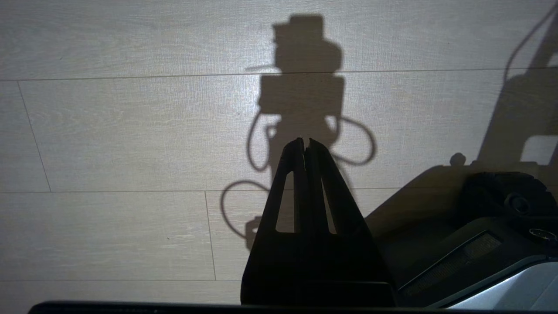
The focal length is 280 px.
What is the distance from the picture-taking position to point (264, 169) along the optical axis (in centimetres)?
49.1

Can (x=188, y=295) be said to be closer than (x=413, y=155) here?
No

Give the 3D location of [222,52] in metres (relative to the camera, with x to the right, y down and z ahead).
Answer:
(-0.086, -0.166, 0.435)

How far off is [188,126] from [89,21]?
21.0 cm

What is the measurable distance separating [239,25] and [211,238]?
0.373 meters

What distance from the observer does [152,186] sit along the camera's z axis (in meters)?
0.508

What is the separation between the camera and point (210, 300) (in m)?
0.583

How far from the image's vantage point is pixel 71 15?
425 millimetres

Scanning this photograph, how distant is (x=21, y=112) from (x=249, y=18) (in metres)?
0.413

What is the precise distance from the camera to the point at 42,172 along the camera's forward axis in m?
0.509

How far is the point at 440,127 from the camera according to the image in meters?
0.463

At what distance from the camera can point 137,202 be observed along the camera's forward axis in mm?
520

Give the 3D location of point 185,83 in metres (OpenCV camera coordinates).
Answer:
(-0.148, -0.121, 0.451)

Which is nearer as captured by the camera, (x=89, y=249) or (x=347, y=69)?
(x=347, y=69)

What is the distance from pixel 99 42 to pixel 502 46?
61.1cm

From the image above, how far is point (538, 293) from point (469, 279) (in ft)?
0.179

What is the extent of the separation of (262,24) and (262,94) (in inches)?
4.03

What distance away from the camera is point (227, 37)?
0.429 m

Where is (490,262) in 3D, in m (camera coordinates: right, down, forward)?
(0.208, 0.100, 0.278)

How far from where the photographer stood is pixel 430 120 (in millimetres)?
460

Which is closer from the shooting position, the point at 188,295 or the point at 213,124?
the point at 213,124
